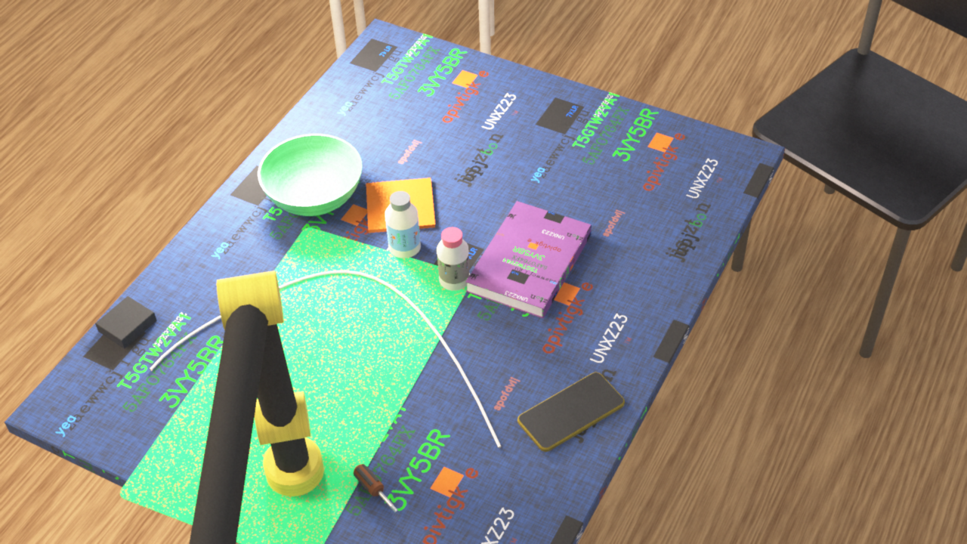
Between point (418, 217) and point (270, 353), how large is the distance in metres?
0.604

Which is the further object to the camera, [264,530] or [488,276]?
[488,276]

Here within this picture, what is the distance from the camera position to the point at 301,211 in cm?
199.9

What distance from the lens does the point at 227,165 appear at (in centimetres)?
351.3

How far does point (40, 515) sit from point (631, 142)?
5.084 ft

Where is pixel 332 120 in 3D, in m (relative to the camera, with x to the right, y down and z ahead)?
(-0.255, -0.256, 2.204)

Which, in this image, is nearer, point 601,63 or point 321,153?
point 321,153

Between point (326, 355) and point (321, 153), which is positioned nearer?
point (326, 355)

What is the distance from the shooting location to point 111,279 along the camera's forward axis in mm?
3247

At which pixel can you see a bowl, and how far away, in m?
(310,174), 2.108 m

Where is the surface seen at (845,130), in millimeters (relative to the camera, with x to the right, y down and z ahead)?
(798, -312, 2869)

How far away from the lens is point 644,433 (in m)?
2.903

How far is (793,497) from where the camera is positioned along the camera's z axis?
9.135ft

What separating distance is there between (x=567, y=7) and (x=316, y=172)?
2.001 m

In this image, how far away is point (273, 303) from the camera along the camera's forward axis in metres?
1.397

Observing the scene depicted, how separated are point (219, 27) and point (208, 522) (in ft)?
9.456

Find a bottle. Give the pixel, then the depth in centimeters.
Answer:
[452,260], 189.3 centimeters

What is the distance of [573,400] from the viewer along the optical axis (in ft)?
5.894

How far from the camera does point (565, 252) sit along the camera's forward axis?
1.958 m
